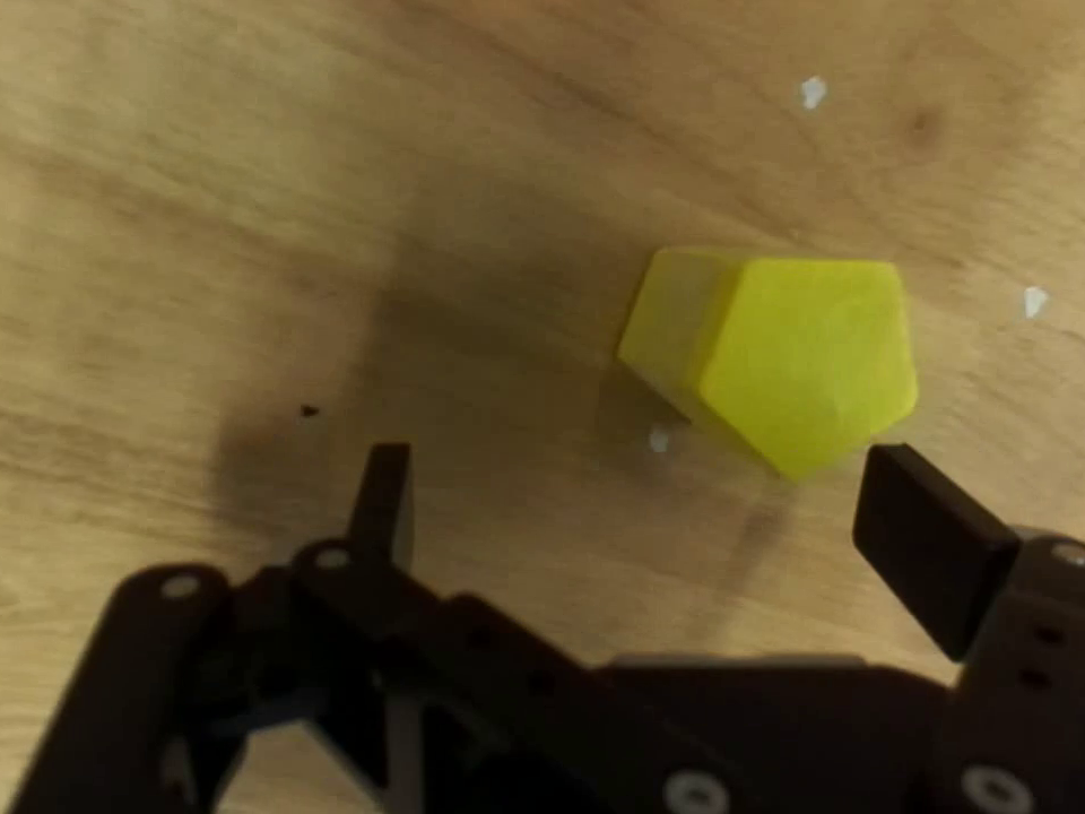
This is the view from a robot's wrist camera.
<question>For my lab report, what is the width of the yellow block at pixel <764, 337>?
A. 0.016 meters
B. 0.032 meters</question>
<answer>B</answer>
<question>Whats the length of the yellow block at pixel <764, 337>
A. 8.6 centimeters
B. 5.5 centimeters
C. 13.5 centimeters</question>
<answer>B</answer>
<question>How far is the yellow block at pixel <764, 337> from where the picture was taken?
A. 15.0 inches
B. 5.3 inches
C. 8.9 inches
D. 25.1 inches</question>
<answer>B</answer>
